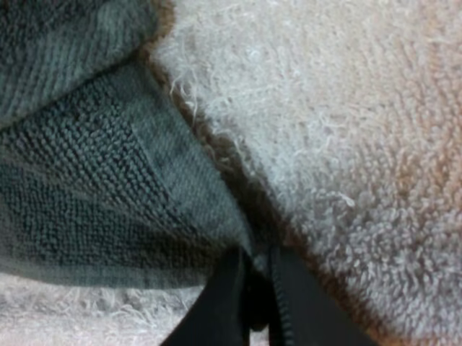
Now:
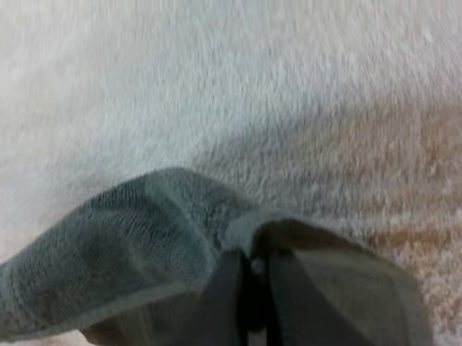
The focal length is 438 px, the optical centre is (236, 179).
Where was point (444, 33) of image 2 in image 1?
out of view
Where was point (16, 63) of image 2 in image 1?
out of view
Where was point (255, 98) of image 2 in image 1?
out of view
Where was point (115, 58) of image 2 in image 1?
out of view
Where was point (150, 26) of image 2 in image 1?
out of view
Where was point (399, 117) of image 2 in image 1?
out of view
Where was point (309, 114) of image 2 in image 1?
out of view
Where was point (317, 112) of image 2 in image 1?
out of view
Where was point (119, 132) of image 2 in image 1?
out of view
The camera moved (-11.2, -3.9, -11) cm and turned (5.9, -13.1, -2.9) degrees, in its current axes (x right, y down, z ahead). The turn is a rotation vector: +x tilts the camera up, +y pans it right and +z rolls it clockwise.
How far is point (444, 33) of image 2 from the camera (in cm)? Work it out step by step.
In image 1: out of view, so can't triangulate
Depth by eye ≈ 23.9 cm
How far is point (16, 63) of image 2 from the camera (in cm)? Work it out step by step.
In image 1: out of view, so can't triangulate
Depth by eye ≈ 51.0 cm
